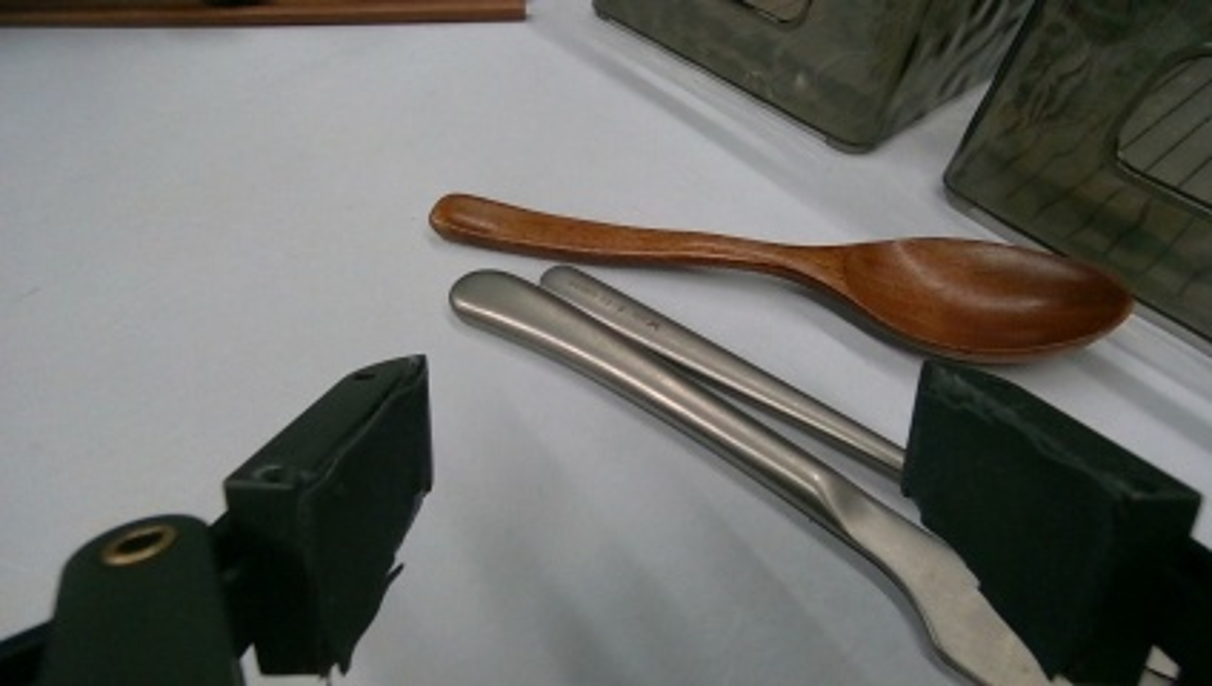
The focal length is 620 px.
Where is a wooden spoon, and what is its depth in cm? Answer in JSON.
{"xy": [981, 301], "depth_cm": 15.3}
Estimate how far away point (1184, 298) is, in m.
0.158
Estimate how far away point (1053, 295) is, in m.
0.151
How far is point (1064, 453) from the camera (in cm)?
6.8
